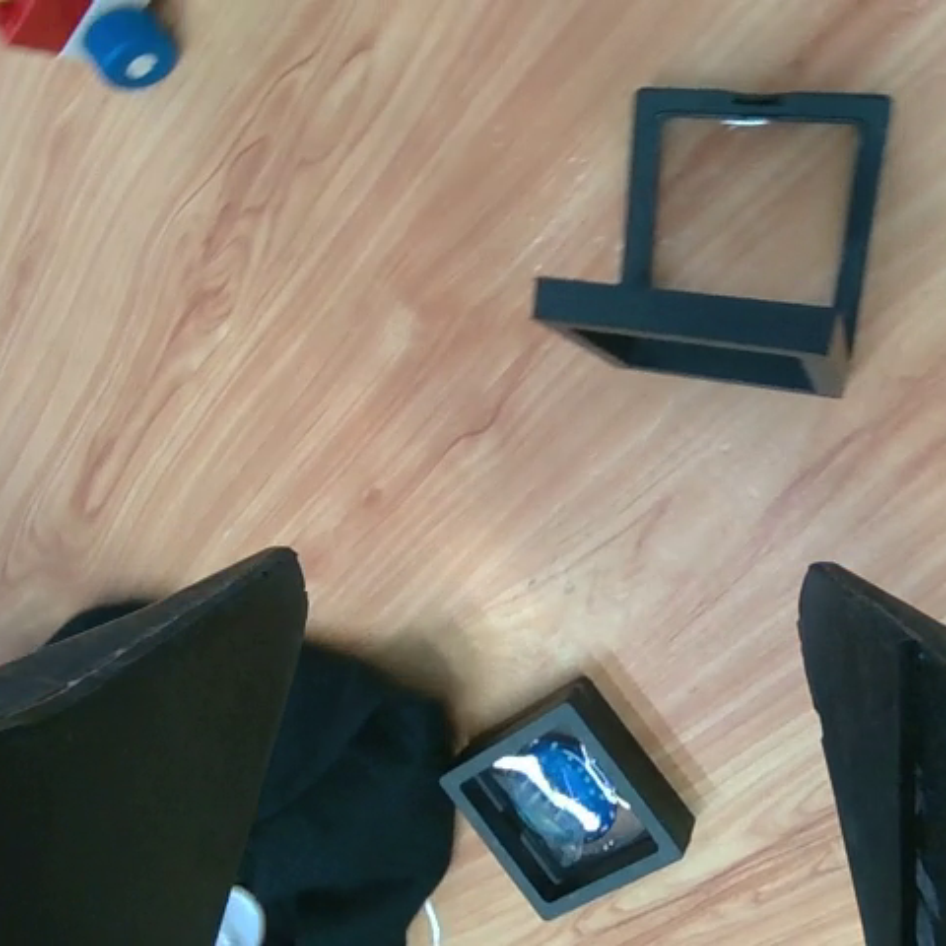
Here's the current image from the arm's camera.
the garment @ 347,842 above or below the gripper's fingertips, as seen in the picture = below
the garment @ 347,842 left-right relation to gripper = left
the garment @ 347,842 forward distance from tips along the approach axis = 0.017 meters
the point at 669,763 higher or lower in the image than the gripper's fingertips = lower
